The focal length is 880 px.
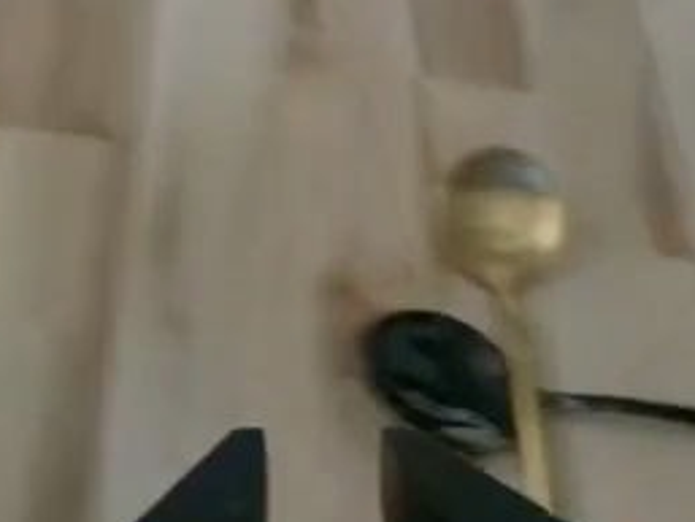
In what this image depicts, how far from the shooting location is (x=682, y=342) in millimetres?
269

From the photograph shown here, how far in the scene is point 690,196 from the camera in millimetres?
304

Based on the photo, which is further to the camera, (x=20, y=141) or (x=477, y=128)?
(x=477, y=128)

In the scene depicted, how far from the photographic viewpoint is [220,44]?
11.56 inches

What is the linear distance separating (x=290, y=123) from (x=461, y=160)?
0.183ft

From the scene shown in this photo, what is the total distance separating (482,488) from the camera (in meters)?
0.09

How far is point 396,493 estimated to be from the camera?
0.309 ft

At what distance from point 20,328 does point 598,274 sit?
0.560 feet

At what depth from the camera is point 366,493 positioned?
0.716 feet

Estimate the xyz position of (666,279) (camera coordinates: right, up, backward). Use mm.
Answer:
(97, -6, -281)

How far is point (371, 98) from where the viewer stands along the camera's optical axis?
0.971 ft

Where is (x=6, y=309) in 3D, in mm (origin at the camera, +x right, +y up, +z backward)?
(-90, -13, -222)

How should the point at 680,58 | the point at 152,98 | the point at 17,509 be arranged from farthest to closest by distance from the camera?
1. the point at 680,58
2. the point at 152,98
3. the point at 17,509

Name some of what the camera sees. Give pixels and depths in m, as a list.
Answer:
- gold spoon (509, 271): 0.267 m

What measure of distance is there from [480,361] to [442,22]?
0.14 metres

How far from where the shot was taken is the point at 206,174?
262 mm

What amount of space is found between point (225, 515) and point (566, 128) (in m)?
0.26

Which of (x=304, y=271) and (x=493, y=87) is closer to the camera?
(x=304, y=271)
